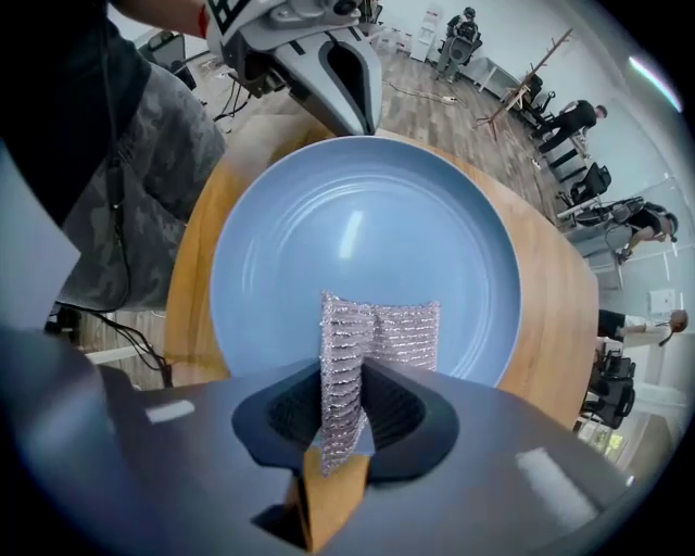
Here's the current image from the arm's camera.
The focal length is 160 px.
What's the depth of pixel 471,156 in this frame (metres)? Just the number. 1.160
What's the depth of pixel 493,202 in this frame (metres)? Just the number. 0.162
What's the depth of pixel 500,274 in this frame (metres)? Just the number. 0.145
What's the depth of pixel 454,150 in this frame (metres)? Just the number. 1.148
What's the depth of pixel 434,139 in this frame (metres)? Just the number. 1.145
What's the depth of pixel 420,144 in this frame (metres)? Just the number. 0.163
Measure pixel 434,139 to pixel 416,143, straight line. (Unit: metres) Just the number. 1.664
distance pixel 420,144 and pixel 471,156
(Unit: metres) Just the number. 1.832
